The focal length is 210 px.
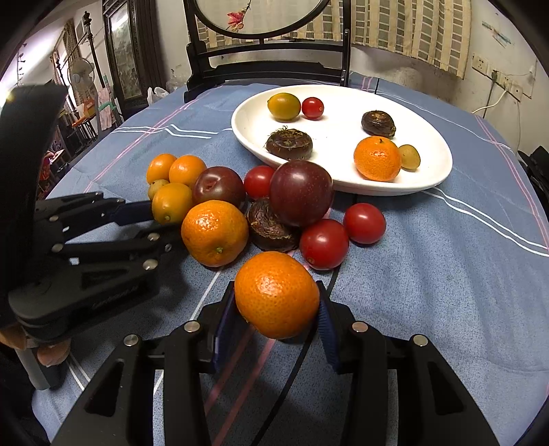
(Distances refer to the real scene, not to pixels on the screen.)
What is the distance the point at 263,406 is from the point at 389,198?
181mm

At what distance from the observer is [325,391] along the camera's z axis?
8.8 centimetres

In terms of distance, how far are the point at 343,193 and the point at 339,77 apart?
0.988ft

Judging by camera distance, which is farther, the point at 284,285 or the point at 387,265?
the point at 387,265

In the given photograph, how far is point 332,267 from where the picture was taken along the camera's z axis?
0.400 feet

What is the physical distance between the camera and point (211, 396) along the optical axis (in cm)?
8.8

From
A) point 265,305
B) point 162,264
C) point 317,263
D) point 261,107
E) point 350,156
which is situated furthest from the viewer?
point 261,107

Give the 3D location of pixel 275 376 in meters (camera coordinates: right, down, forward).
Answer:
(0.000, 0.078, 0.097)

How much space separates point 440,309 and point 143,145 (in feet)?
1.330

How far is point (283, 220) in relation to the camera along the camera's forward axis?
0.122 meters

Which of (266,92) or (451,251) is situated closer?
(451,251)

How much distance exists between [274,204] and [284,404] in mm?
113

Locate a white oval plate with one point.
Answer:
(436, 171)

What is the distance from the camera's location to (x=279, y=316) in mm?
84

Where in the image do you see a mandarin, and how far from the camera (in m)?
[276, 294], 0.086 m

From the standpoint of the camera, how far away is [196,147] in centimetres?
23.5

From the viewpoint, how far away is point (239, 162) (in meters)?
0.203

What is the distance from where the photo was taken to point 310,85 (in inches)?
10.70

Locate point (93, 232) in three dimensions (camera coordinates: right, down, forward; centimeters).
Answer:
(-20.1, -0.1, 16.9)
